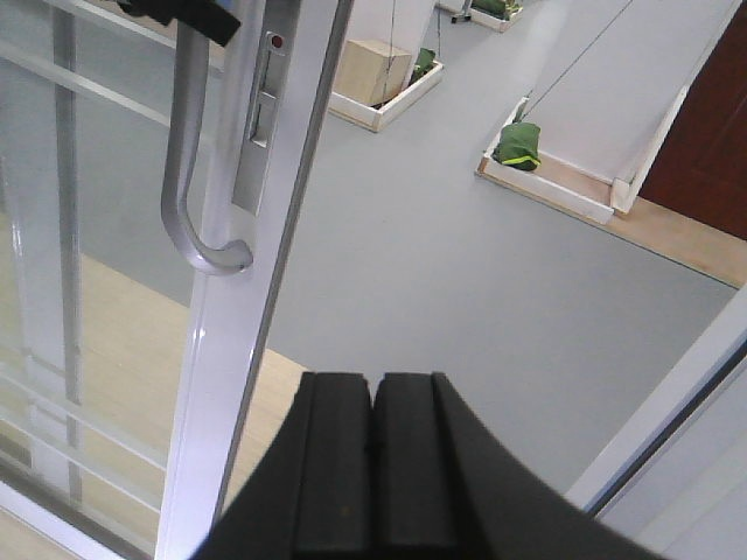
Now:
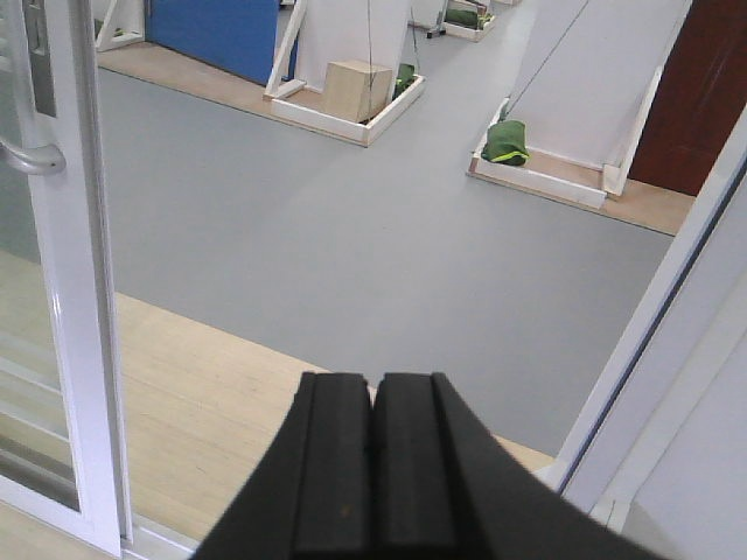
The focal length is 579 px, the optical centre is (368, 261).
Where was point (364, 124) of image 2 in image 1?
[377, 108]
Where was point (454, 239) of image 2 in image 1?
[454, 242]
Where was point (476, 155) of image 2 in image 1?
[487, 155]
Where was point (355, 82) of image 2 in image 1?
[372, 63]
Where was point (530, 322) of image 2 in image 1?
[521, 339]
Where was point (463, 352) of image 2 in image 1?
[449, 364]
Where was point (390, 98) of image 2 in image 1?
[406, 84]
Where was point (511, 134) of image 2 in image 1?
[525, 138]
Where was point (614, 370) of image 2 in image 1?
[615, 460]
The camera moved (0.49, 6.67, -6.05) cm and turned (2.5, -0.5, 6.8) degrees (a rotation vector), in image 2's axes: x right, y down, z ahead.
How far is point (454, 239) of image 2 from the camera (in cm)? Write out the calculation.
Match in image 1: (454, 242)
Lens distortion: small
Corrected for the turn = (454, 242) rotated by (-2.5, 0.5, -6.8) degrees = (458, 257)
Parallax in y = 257 - 239 = 18 px
Pixels from centre = 257 - 261 = -4 px
Depth = (focal length * move down - pixels from centre * move ahead) / parallax = (579 * 6.67 - (-4) * (-6.05)) / 18 = (3861.93 - 24.2) / 18 = 3837.73 / 18 = 213.2 cm
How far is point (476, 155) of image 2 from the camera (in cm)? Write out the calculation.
Match in image 1: (487, 155)
Lens distortion: small
Corrected for the turn = (487, 155) rotated by (-2.5, 0.5, -6.8) degrees = (480, 167)
Parallax in y = 167 - 155 = 12 px
Pixels from centre = 167 - 261 = -94 px
Depth = (focal length * move down - pixels from centre * move ahead) / parallax = (579 * 6.67 - (-94) * (-6.05)) / 12 = (3861.93 - 568.7) / 12 = 3293.23 / 12 = 274.4 cm
